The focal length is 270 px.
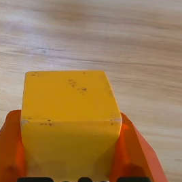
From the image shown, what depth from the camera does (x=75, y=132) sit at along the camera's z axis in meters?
0.12

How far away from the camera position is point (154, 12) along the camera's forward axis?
0.26 meters

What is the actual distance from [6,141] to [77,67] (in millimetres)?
163

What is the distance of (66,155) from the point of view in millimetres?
126

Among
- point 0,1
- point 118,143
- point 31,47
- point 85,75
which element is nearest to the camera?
point 118,143

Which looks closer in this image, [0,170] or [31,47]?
[0,170]

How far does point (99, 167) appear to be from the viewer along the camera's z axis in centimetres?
13.3

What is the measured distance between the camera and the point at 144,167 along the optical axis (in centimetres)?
10.6

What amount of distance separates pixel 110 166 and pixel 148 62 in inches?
6.47

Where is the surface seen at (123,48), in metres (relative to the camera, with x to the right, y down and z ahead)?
(0.031, -0.041, 0.268)

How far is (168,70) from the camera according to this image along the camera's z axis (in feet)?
0.93

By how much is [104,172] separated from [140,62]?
0.16m

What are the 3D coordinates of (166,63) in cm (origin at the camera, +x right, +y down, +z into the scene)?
(7.5, -2.7, 28.0)

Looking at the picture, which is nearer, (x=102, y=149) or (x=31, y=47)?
(x=102, y=149)

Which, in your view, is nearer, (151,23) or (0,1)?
(0,1)

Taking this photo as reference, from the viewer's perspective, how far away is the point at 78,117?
11.9 cm

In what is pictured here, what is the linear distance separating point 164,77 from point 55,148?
19.0cm

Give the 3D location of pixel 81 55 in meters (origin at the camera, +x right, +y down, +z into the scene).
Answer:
(-0.010, -0.034, 0.267)

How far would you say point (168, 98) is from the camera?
0.973 ft

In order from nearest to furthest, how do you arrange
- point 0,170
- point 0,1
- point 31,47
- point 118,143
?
point 0,170 < point 118,143 < point 0,1 < point 31,47

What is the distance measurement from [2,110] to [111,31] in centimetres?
14.1

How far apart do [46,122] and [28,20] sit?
158mm

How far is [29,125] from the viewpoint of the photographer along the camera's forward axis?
0.12 meters
